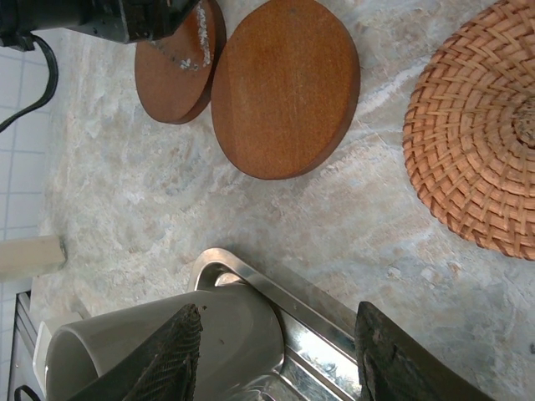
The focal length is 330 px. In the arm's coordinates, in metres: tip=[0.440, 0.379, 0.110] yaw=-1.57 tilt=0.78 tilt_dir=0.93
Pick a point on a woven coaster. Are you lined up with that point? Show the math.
Woven coaster: pixel (476, 125)
Going straight down, the gripper lands at: (393, 263)
Offset right in the picture ≈ 0.038 m
Offset up in the picture ≈ 0.066 m
Picture right, in the arm's axes = (cos(yaw), sin(yaw)) = (cos(-1.57), sin(-1.57)) = (0.001, -1.000)
Picture up, in the arm's axes = (-sin(yaw), cos(yaw)) = (1.000, 0.001)
Move = offset right × picture right + offset up × picture up = 0.038 × (0.001, -1.000) + 0.066 × (1.000, 0.001) = (0.066, -0.038) m
Goal = tip + move = (0.440, 0.379) + (0.066, -0.038) = (0.506, 0.341) m
Length of the move = √(0.066² + (-0.038)²) = 0.076 m
Lined up (within 0.02 m)? 0.076 ≥ 0.02, so no
